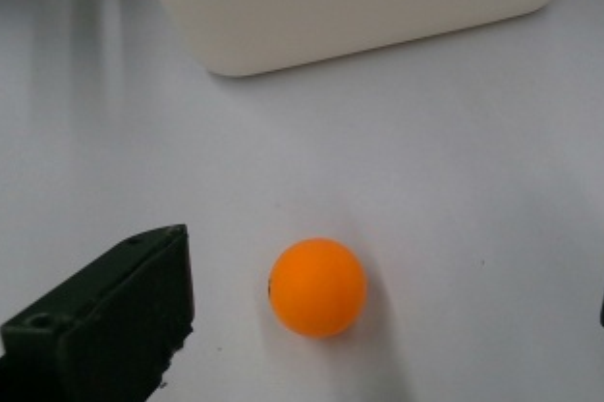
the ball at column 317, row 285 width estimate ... 3.9 cm
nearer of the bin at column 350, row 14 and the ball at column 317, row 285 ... the ball
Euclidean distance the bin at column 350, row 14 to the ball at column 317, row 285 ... 14.9 cm
